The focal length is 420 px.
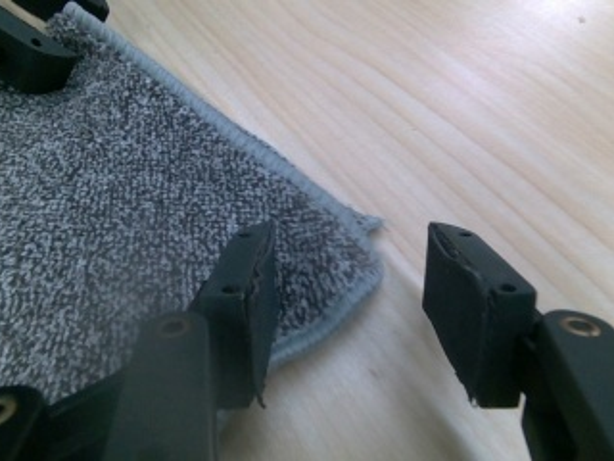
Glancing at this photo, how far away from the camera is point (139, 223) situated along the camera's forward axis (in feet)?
0.341

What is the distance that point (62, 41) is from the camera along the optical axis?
6.14 inches

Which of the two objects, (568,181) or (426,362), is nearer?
(426,362)

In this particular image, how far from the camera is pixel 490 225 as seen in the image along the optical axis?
0.129 metres

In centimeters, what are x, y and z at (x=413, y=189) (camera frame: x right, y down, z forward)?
(3.5, -1.4, 13.6)

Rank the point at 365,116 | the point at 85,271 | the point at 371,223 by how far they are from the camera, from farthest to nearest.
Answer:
the point at 365,116, the point at 371,223, the point at 85,271

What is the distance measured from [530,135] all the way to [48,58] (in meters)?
0.169

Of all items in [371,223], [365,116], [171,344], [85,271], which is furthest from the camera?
[365,116]

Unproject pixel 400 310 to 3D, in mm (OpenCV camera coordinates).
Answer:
(26, 22, 114)

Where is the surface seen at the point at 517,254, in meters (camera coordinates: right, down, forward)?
(0.063, 0.007, 0.124)

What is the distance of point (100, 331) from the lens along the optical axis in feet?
0.294

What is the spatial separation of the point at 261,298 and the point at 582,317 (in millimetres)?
54

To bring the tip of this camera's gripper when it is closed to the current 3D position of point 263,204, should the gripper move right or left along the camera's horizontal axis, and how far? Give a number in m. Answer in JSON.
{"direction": "left", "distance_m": 0.022}

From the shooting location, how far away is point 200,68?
0.166 meters

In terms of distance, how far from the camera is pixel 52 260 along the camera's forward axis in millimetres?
98

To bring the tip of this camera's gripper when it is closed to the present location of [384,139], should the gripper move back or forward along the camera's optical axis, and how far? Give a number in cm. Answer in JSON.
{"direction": "forward", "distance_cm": 3.5}

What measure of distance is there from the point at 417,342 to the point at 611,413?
2.46 inches

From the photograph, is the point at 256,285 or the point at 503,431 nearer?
the point at 256,285

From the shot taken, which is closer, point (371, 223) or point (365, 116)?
point (371, 223)

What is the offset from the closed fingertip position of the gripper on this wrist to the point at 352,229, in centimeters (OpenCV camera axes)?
(0.1, -0.7, -0.2)

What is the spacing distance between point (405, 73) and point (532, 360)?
129 mm

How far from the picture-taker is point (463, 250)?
0.081 m

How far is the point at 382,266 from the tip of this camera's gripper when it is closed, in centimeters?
1.1

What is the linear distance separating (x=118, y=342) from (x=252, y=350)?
0.036m

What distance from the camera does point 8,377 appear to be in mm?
85

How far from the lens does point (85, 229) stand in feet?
0.336

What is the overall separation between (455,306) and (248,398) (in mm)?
42
